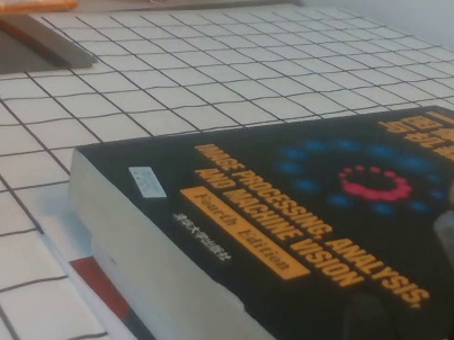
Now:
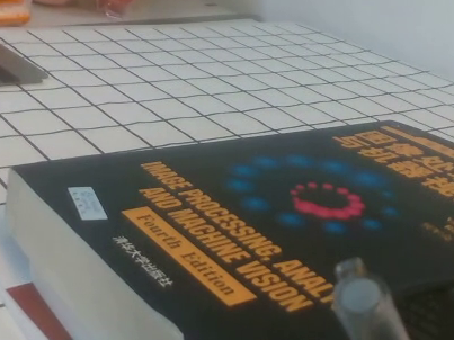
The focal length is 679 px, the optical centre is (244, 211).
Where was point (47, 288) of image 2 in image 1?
[108, 262]
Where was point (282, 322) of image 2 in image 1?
[335, 296]
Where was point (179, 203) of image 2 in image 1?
[233, 183]
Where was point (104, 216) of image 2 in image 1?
[163, 194]
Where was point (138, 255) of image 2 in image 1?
[197, 230]
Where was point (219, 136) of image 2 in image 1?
[263, 121]
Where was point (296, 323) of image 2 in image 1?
[349, 297]
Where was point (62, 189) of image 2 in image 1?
[124, 169]
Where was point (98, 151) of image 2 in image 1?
[148, 134]
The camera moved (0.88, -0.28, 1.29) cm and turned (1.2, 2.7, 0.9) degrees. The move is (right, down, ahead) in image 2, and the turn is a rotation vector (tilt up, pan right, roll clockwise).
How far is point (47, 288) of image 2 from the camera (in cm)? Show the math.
Same point in image 1: (108, 262)
Lens distortion: small
With the camera's turn undone = (108, 262) rotated by (-1.2, -2.7, -0.9) degrees = (75, 279)
Shift in x = 75 − 47 = 28 px
Pixels from centre = 75 − 244 = -169 px
Depth = (focal length × move right − pixels from centre × move ahead) ÷ shift = (679 × 0.88 − (-169) × 1.29) ÷ 28 = (597.52 − (-218.01)) ÷ 28 = 815.53 ÷ 28 = 29.1 cm
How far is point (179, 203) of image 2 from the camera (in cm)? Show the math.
Same point in image 1: (233, 183)
Lens distortion: small
With the camera's turn undone = (233, 183) rotated by (-1.2, -2.7, -0.9) degrees = (201, 198)
Shift in x = 201 − 179 = 22 px
Pixels from centre = 201 − 244 = -43 px
Depth = (focal length × move right − pixels from centre × move ahead) ÷ shift = (679 × 0.88 − (-43) × 1.29) ÷ 22 = (597.52 − (-55.47)) ÷ 22 = 652.99 ÷ 22 = 29.7 cm
